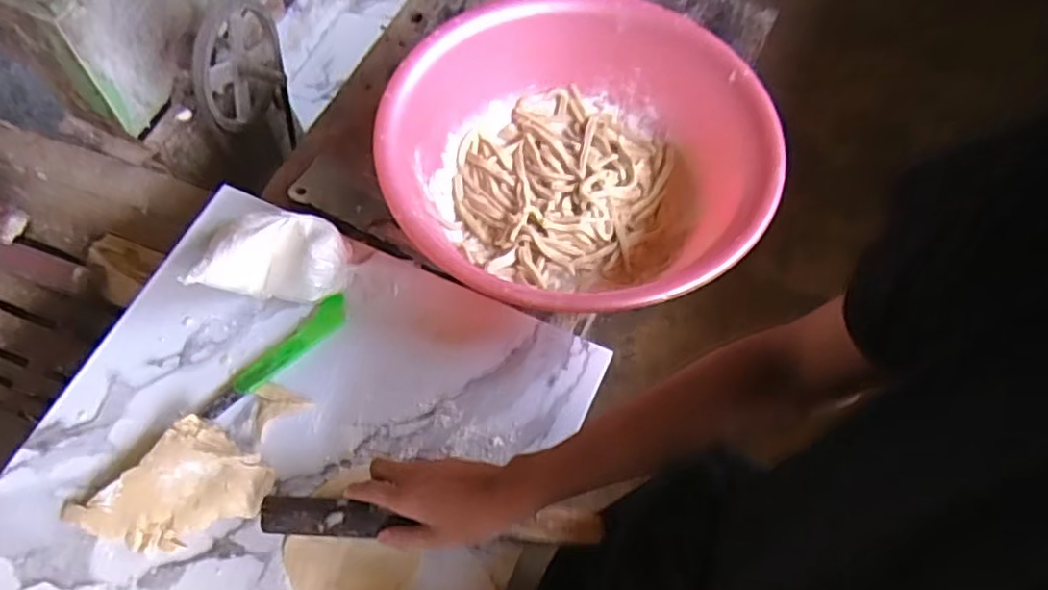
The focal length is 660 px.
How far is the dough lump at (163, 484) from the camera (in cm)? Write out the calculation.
Opposite edges: (100, 539), (232, 438)
Physical size: about 15.9 cm
Apparent size = sqrt((232 - 100)^2 + (539 - 438)^2) = 166 px
Distance from the camera = focal length * physical size / apparent size = 660 * 15.9 / 166 = 63.2 cm
